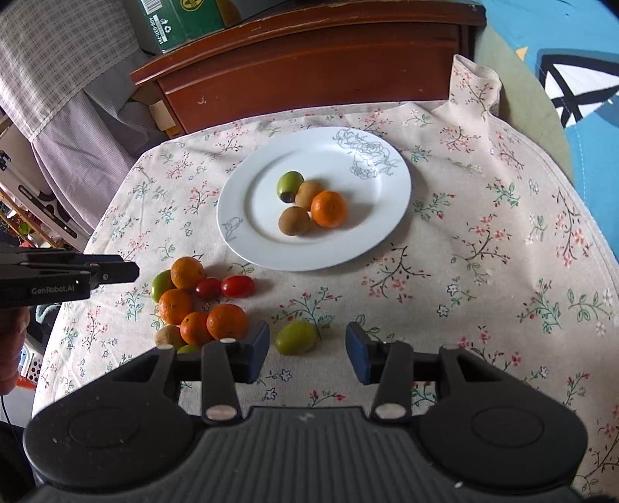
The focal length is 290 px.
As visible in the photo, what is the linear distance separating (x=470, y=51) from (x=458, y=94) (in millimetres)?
75

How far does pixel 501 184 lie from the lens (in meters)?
0.245

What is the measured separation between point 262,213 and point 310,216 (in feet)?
0.177

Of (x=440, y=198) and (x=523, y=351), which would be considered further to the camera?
(x=440, y=198)

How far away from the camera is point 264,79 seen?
335mm

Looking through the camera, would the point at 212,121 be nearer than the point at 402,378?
No

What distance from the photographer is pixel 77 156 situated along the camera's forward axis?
1.582 feet

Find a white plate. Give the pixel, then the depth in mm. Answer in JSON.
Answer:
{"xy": [387, 217], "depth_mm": 248}

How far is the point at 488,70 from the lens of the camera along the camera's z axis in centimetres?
21.6

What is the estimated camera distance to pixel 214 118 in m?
0.397

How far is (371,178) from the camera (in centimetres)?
28.6

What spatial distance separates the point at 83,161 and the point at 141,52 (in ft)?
1.052

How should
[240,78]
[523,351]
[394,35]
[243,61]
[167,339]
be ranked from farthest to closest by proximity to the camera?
1. [240,78]
2. [243,61]
3. [394,35]
4. [167,339]
5. [523,351]

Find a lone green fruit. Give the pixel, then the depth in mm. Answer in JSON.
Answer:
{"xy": [296, 337], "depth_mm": 201}

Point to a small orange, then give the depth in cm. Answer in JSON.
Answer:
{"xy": [329, 209], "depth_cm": 24.6}

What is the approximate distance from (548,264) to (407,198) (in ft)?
0.465

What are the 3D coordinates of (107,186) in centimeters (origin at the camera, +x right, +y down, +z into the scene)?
(-49.5, -18.4, 57.3)

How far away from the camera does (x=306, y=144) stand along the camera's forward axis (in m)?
0.335

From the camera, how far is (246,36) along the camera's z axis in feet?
0.875

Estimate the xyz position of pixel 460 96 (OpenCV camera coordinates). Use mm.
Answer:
(186, -198, 270)
